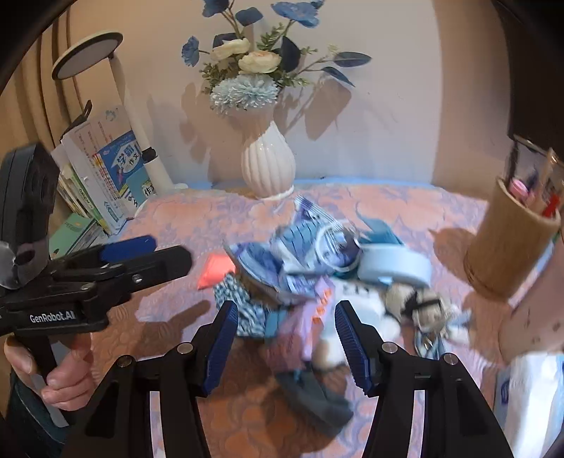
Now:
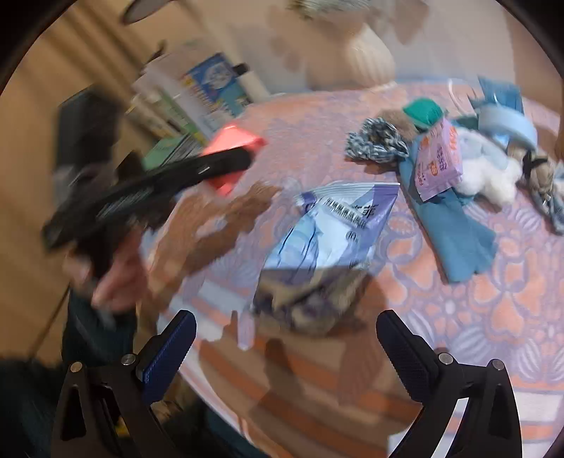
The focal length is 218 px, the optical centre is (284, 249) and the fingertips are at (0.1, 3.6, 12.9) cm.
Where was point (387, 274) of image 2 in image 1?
[242, 437]
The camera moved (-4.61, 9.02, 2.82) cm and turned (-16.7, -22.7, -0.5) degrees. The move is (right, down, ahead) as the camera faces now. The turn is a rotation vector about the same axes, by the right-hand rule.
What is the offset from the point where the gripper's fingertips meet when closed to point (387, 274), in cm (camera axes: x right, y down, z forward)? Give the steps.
Match in image 1: (242, 437)
Lens distortion: too large to triangulate
Depth ≈ 13.6 cm
Right of the camera ≈ 7.0 cm
Down from the camera ≈ 1.7 cm
From the fingertips = (right, down, depth) - fingertips = (7.0, 1.7, 13.6) - (0.1, 3.6, 12.9) = (6.9, -1.9, 0.7) cm
Between the fingers? no
